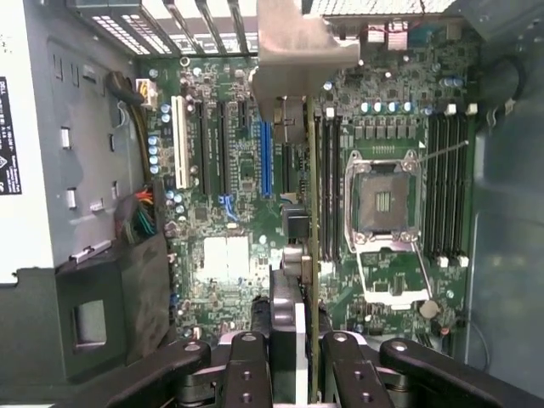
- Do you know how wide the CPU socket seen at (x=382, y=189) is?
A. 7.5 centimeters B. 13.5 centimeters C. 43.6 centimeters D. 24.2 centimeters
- A
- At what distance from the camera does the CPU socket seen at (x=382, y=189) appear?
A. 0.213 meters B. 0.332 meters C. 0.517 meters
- B
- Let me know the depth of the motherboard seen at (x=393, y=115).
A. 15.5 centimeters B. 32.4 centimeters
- B
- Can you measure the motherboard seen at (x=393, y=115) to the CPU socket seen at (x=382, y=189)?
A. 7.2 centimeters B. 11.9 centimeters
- A
